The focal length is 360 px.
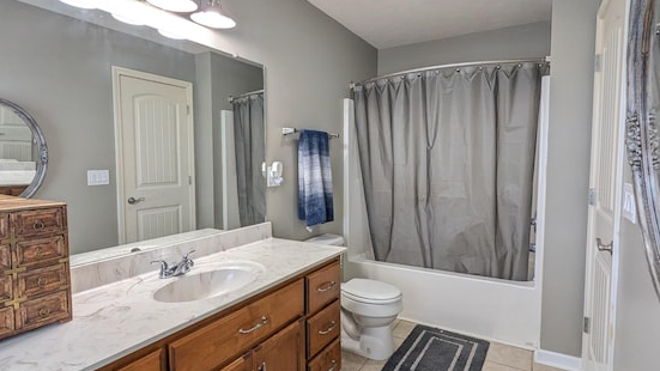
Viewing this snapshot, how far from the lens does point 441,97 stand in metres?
2.88

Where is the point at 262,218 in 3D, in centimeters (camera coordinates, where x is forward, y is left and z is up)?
(222, 42, -21)

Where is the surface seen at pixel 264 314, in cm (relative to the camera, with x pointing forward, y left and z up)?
(141, 26, -51)

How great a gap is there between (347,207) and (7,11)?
245cm

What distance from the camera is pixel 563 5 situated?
218cm

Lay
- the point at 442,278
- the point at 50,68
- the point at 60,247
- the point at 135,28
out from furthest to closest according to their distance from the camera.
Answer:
the point at 442,278 → the point at 135,28 → the point at 50,68 → the point at 60,247

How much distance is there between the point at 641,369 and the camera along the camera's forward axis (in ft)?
3.58

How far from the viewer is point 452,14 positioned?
9.17 feet

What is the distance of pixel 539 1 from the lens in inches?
102

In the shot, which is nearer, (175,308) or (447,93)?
(175,308)

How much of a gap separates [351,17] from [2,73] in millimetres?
2314

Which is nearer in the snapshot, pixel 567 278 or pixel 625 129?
pixel 625 129

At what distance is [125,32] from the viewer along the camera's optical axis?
147 centimetres

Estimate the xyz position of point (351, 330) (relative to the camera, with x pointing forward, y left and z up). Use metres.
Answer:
(2.51, -0.15, -1.02)

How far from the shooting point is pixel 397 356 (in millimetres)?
2397

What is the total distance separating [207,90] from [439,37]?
93.5 inches

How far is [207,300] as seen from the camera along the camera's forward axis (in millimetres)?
1241

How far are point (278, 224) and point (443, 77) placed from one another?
176 centimetres

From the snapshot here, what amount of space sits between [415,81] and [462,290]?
1.68m

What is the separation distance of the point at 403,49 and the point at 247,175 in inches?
89.6

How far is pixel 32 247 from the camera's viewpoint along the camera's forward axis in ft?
3.18

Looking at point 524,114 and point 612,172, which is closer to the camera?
point 612,172

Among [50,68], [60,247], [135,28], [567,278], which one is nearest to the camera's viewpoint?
[60,247]
